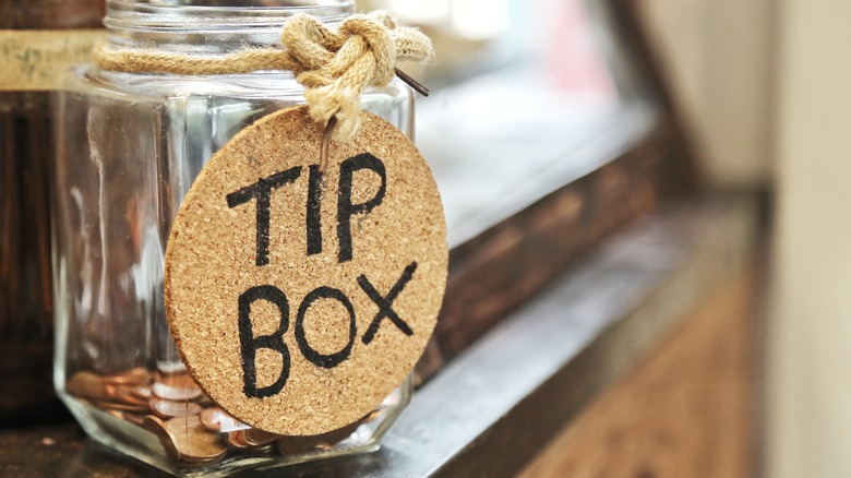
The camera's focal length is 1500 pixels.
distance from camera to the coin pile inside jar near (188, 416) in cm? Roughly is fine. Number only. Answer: 48
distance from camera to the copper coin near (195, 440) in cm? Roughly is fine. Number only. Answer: 48
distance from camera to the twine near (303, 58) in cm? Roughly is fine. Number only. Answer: 47
